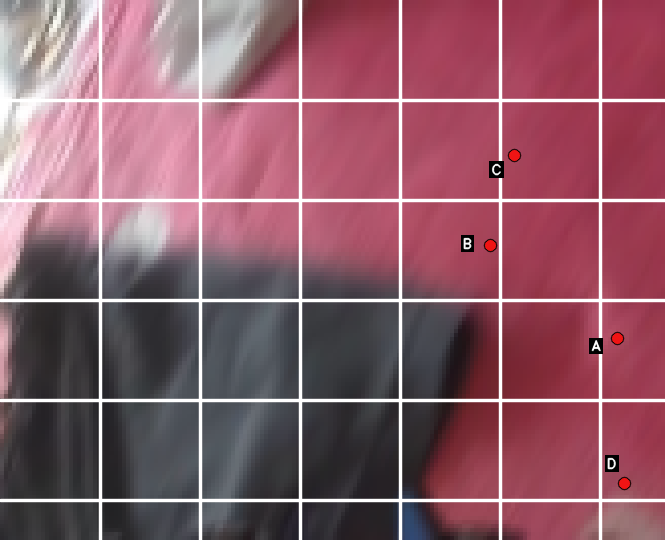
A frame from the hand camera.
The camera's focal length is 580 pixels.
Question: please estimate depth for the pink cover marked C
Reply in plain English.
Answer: The range from the camera to the pink cover marked C is 7.5 in.

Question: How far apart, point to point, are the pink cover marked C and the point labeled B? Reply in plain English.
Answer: The Euclidean distance from the pink cover marked C to the point labeled B measures 1.3 in.

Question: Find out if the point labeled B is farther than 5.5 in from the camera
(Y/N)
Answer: Y

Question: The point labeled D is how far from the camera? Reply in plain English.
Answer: The z-distance from the camera to the point labeled D is 5.5 in.

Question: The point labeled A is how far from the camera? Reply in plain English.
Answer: In camera coordinates, the point labeled A has a depth of 6.1 in.

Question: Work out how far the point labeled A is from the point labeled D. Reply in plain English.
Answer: From the point labeled A to the point labeled D it is 1.7 in.

